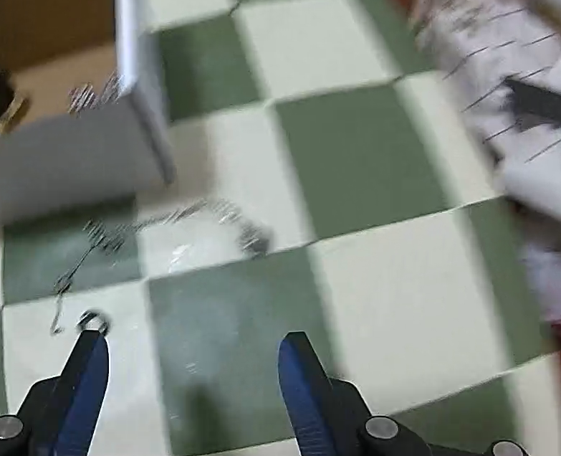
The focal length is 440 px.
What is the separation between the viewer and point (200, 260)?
0.644 ft

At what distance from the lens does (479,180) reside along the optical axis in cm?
21.3

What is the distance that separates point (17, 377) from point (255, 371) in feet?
0.368

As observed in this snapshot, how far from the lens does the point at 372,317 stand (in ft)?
0.614

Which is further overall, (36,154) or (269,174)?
(269,174)

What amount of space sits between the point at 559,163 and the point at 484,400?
454mm

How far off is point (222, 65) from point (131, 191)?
0.092 meters

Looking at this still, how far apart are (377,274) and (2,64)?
0.853 ft

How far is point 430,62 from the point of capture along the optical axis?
243 millimetres

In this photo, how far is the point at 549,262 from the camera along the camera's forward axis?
0.550 meters

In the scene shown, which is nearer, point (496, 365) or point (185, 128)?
point (496, 365)

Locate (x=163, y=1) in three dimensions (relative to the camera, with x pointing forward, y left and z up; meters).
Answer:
(0.265, 0.073, 0.155)

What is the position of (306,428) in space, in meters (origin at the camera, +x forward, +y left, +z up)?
(0.086, -0.007, -0.042)

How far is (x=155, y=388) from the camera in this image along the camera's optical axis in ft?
0.571

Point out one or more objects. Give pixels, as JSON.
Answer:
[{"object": "thin silver chain", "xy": [71, 277]}, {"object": "small ring", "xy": [91, 317]}, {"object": "necklace", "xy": [254, 239]}]

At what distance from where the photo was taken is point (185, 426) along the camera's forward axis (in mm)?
168

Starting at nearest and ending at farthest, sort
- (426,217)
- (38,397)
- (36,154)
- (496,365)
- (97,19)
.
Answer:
(38,397)
(36,154)
(496,365)
(426,217)
(97,19)

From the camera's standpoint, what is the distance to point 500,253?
198mm
